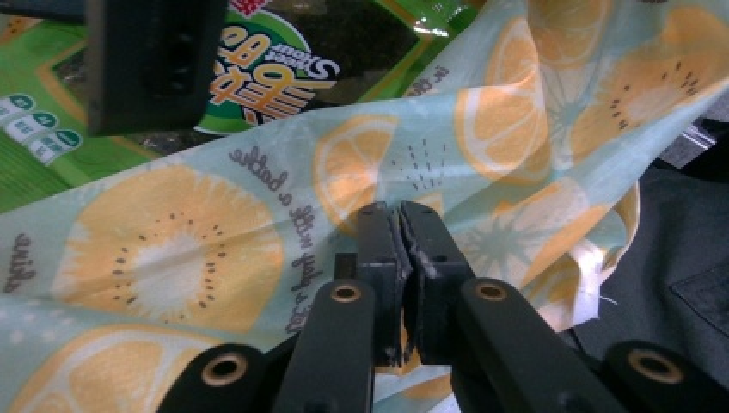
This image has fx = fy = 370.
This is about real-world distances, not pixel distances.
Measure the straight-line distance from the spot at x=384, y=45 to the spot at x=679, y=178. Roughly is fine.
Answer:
201 mm.
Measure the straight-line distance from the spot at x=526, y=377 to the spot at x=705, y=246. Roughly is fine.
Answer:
220 mm.
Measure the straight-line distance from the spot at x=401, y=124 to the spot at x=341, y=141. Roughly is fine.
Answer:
16 mm.
